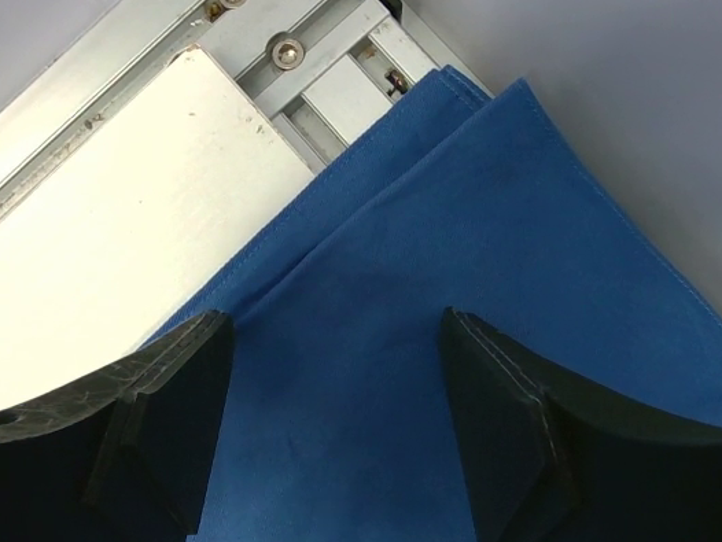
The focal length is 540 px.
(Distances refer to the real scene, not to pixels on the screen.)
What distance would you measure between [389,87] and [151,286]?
10.1cm

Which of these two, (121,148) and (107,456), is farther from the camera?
(121,148)

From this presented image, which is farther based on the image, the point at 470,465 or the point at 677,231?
the point at 677,231

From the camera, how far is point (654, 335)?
155 mm

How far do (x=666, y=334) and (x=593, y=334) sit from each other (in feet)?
0.066

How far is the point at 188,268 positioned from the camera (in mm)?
160

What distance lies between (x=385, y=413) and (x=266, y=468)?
0.123 feet

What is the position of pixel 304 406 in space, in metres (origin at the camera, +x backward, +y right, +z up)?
(-0.155, -0.016, -0.039)

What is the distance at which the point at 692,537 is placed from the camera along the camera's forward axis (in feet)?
0.176

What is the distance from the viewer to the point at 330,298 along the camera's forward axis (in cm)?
15.4

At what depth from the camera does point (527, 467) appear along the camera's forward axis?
88mm

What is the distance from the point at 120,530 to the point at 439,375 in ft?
0.316

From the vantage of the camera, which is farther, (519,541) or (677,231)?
(677,231)

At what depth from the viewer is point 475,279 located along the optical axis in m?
0.155

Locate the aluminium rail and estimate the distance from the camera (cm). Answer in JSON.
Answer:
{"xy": [328, 63], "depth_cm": 17.7}

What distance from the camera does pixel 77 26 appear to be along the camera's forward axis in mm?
176

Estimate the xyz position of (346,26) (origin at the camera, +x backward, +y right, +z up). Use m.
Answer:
(-0.176, -0.005, 0.081)

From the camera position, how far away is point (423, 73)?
17.5cm
